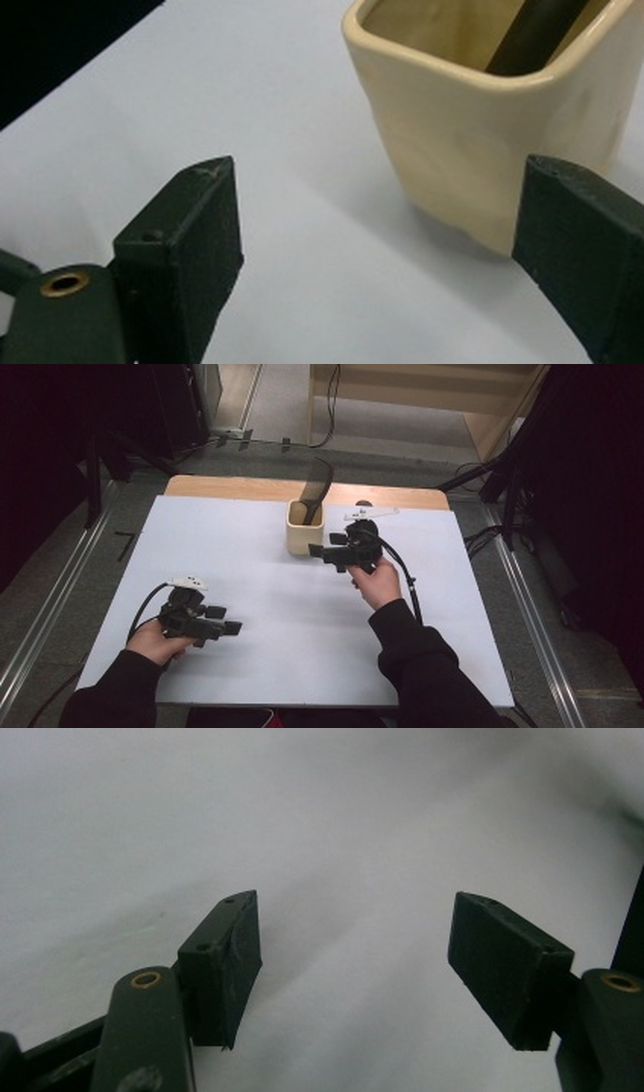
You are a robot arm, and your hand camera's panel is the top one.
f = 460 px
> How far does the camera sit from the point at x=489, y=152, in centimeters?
14.3 centimeters
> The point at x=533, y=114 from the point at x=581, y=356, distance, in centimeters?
10.7 centimeters
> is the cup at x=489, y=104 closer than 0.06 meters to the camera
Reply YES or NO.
NO
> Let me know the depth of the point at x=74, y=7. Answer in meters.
0.859 meters
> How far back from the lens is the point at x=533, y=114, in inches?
4.9 inches
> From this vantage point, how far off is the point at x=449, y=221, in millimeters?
209 millimeters
